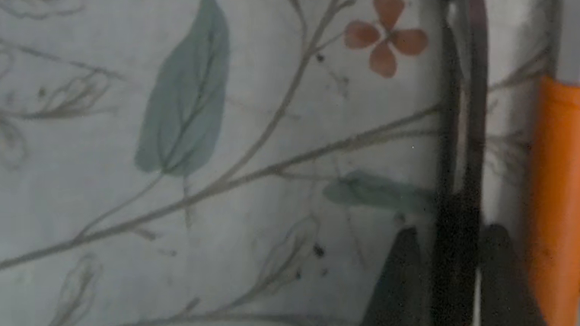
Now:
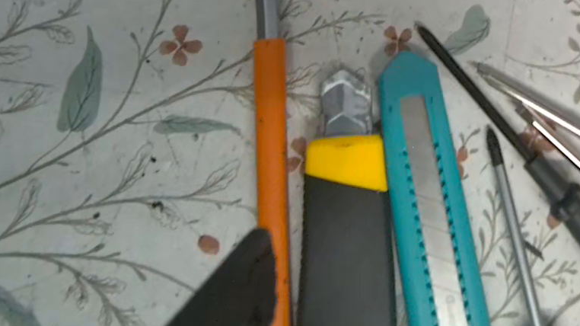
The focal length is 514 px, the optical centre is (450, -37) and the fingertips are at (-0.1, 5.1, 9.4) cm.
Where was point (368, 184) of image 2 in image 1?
out of view
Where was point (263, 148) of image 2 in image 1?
[538, 270]
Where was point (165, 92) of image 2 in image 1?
[350, 124]
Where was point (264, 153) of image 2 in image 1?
[540, 280]
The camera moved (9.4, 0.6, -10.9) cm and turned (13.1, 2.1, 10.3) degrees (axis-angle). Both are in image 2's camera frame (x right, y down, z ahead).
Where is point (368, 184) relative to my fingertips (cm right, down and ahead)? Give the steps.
Same point in image 1: out of view, so can't triangulate
Estimated depth: about 18.9 cm
Right of the camera: about -3.0 cm
Down from the camera: about 7.6 cm
Offset = (right, down, depth) - fingertips = (-3.0, 7.6, 18.9) - (-0.1, 5.1, 9.4) = (-2.9, 2.5, 9.5) cm
Would the fingertips close on that exact spot? no
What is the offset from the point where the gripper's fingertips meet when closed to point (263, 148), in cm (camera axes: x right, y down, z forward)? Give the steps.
Same point in image 1: (538, 270)
Lens distortion: small
Corrected for the turn = (538, 270) rotated by (-13.1, -2.1, -10.3) degrees = (608, 429)
Shift in x = 608 - 263 = 345 px
Pixels from centre = 608 - 450 = 158 px
Depth = (focal length * move right - pixels from centre * move ahead) / shift = (514 * 9.4 - 158 * (-10.9)) / 345 = (4831.6 - (-1722.2)) / 345 = 6553.8 / 345 = 19.0 cm
Right of the camera: about -6.9 cm
Down from the camera: about 6.4 cm
Offset = (right, down, depth) - fingertips = (-6.9, 6.4, 19.0) - (-0.1, 5.1, 9.4) = (-6.8, 1.3, 9.6) cm
Would the fingertips close on that exact spot? no
